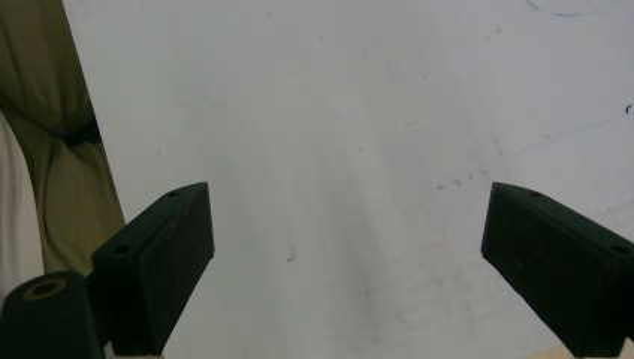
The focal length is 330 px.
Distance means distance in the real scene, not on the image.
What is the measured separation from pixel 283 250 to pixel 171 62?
0.151 meters

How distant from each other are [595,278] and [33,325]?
98mm

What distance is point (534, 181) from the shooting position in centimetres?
20.9

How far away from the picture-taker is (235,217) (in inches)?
8.51

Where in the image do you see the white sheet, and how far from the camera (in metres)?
(337, 112), 0.218 metres

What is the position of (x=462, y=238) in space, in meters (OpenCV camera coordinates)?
(0.094, 0.038, 0.209)

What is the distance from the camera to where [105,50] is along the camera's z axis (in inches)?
8.96

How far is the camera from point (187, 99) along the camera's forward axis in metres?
0.223

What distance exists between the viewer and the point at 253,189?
0.217m

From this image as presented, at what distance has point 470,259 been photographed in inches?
8.18

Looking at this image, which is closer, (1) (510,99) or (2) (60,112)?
(1) (510,99)

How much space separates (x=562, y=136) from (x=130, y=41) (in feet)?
0.985

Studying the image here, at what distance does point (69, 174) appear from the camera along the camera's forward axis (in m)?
0.348

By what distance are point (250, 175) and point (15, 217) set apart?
27.5 cm

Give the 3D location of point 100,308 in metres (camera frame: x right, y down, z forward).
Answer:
(-0.041, 0.024, 0.061)

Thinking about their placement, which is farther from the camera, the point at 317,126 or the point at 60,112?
the point at 60,112

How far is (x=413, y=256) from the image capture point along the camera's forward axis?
209mm
